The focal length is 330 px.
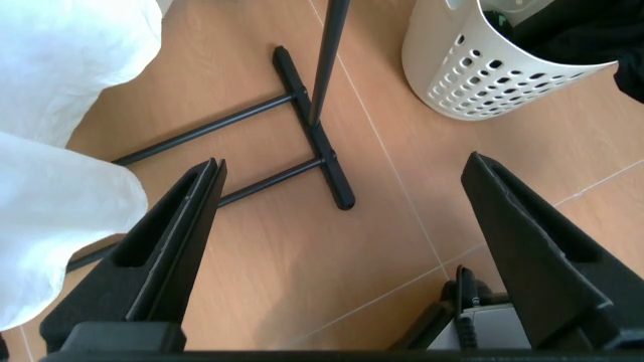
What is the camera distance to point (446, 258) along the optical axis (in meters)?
0.747

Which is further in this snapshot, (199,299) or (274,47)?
(274,47)

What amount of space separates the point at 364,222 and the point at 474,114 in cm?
34.4

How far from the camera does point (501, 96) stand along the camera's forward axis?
0.615m

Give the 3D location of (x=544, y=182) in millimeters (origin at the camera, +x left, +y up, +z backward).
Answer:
(-558, -5, -800)

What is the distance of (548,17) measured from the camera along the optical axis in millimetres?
617

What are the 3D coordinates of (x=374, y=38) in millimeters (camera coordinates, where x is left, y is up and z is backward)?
(-144, 355, -823)

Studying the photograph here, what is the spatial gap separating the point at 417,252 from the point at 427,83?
14.78 inches

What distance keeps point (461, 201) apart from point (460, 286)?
0.306 m

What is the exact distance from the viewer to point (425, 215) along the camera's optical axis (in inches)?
29.89

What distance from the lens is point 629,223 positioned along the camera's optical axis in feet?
2.628

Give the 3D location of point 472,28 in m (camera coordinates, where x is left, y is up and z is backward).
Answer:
(-0.232, 0.227, -0.489)

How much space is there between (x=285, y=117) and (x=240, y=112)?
3.96 inches

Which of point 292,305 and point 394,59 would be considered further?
point 394,59

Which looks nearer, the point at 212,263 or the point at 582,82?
the point at 212,263

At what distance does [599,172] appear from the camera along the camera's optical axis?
0.817m

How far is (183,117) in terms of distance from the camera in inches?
29.39

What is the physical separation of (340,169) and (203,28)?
0.471 m

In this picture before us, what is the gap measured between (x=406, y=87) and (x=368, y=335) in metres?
0.580

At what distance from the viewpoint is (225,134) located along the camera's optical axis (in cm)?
75.0

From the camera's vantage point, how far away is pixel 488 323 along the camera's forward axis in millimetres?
472
